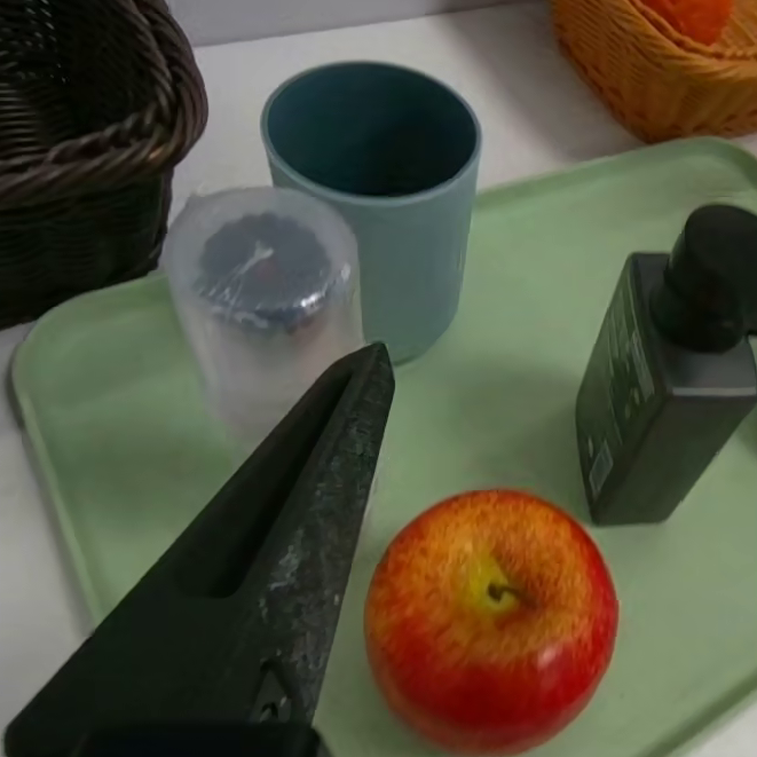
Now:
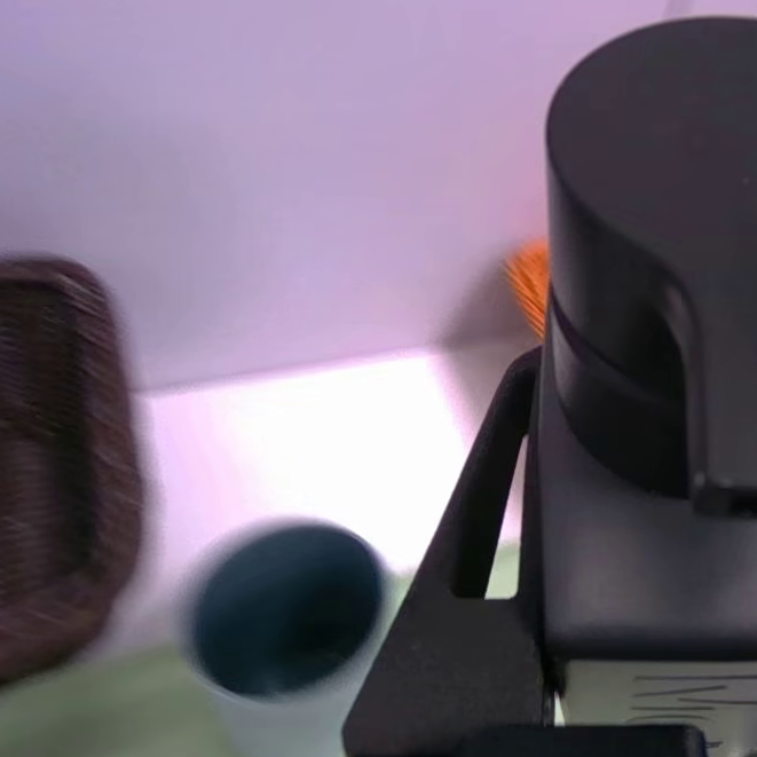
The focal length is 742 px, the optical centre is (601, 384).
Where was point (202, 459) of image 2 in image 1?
hidden
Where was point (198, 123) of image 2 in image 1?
out of view
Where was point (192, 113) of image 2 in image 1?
out of view
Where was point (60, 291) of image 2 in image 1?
out of view
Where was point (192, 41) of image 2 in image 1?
out of view
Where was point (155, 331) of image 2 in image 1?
out of view
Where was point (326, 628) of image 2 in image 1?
hidden
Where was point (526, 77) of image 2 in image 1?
out of view
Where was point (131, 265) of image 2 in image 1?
out of view
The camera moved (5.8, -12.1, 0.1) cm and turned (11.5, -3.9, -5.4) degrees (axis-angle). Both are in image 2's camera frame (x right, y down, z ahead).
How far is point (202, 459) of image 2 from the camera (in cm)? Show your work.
Same point in image 1: hidden, so can't triangulate
Estimated depth ≈ 41.7 cm
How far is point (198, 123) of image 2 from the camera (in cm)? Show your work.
Same point in image 1: out of view, so can't triangulate
Estimated depth ≈ 33.6 cm
